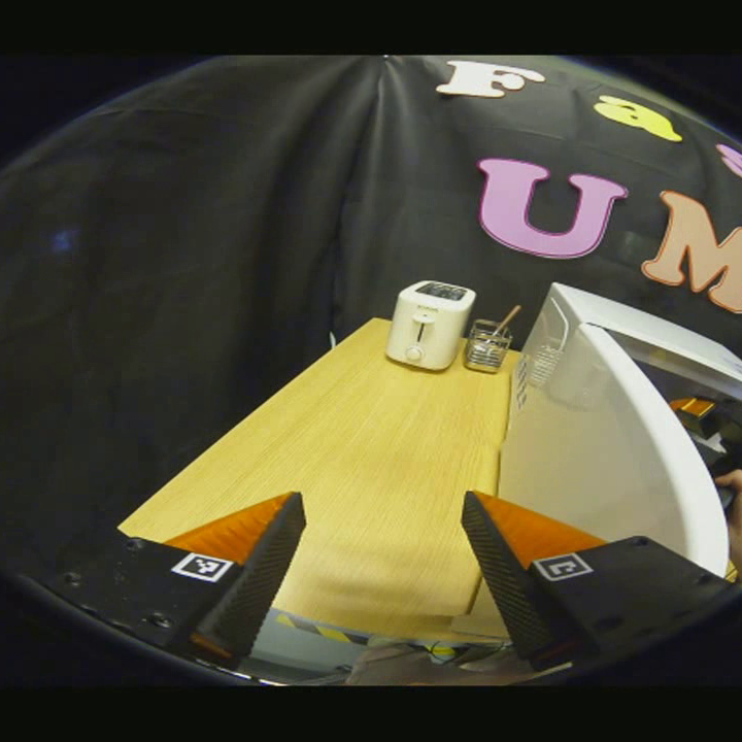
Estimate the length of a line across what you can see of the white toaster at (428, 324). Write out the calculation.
Actual span ≈ 12.2 cm
Opposite edges: (394, 315), (463, 333)
Span in the image = √((463 − 394)² + (333 − 315)²) = 71 px
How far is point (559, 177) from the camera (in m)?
0.49
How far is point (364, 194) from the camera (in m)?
0.63
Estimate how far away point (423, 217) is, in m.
0.65
